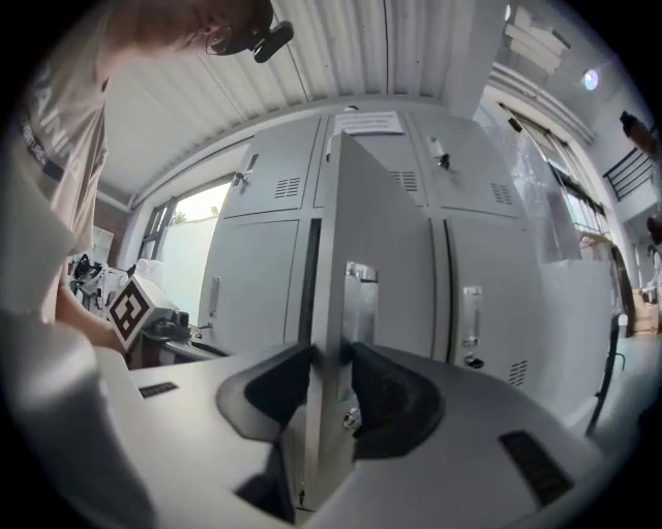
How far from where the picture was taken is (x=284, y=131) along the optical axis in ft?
1.52

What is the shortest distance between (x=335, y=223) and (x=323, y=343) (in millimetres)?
83

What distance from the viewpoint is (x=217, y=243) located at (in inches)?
15.35

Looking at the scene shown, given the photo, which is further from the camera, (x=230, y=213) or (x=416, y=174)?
(x=230, y=213)

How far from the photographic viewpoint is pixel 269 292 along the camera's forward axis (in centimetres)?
32.2

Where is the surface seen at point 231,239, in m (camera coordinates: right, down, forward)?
(-0.276, -0.071, 0.381)

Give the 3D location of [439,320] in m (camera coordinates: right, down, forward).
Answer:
(0.196, 0.102, 0.245)

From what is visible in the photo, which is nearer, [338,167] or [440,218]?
[338,167]

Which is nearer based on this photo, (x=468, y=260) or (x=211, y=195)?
(x=468, y=260)

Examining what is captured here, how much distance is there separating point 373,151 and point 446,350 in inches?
19.53

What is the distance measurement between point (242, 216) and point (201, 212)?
196.0 centimetres

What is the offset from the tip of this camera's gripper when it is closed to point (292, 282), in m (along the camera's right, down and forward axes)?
(-0.076, -0.017, 0.211)

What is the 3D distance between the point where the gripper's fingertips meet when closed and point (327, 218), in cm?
8.8

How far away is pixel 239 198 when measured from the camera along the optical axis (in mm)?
415

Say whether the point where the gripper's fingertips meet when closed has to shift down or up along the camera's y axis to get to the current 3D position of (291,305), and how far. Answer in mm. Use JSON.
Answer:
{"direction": "down", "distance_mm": 29}

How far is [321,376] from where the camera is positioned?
9.3cm

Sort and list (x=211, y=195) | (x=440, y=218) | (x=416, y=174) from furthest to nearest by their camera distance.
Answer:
(x=211, y=195) → (x=416, y=174) → (x=440, y=218)

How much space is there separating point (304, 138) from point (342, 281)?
541mm

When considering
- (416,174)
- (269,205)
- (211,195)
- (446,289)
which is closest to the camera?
(446,289)

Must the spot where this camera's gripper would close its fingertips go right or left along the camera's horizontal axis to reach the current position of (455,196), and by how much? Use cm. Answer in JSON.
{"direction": "right", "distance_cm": 29.4}

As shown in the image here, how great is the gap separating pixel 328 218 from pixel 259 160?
524 mm

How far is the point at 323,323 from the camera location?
10.0cm

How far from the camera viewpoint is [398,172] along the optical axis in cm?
33.1

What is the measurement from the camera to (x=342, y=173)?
0.392ft

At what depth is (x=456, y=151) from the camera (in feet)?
1.03

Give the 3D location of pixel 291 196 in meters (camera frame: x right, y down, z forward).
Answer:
(-0.104, -0.175, 0.372)

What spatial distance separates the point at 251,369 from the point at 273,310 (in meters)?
0.27
